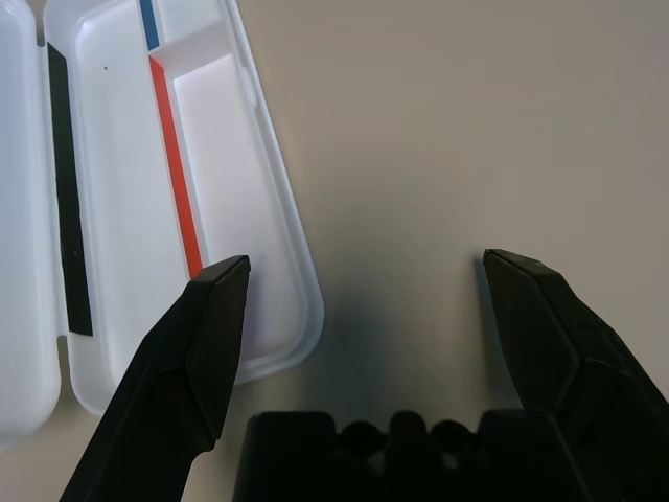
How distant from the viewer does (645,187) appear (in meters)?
0.12

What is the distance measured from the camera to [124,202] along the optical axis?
16.6cm

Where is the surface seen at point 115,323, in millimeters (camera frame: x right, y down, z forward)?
(-82, 26, 153)

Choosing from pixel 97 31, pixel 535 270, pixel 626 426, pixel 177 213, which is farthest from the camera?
pixel 97 31

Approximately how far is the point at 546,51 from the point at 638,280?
81 millimetres

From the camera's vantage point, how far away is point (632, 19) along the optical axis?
139 millimetres

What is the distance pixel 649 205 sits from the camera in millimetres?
121

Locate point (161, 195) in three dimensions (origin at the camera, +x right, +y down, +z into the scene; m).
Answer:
(-0.068, -0.023, 0.161)

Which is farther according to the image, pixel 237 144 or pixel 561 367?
pixel 237 144

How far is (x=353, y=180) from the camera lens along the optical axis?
13.9 cm

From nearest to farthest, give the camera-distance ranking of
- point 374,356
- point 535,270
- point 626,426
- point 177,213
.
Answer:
point 626,426, point 535,270, point 374,356, point 177,213

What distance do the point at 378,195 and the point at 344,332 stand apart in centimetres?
4.6

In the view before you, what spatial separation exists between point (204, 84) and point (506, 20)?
0.12 meters

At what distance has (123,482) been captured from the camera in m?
0.06

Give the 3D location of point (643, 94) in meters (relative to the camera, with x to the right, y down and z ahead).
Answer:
(0.099, -0.051, 0.131)

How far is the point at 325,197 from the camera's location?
0.459 feet

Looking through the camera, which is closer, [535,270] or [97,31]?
[535,270]

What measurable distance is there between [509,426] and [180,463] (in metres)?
0.06

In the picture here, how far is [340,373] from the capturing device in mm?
126

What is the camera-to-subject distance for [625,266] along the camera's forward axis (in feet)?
0.39

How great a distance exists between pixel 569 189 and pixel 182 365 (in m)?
0.12

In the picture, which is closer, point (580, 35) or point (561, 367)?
point (561, 367)

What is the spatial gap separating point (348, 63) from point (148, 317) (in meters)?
0.12
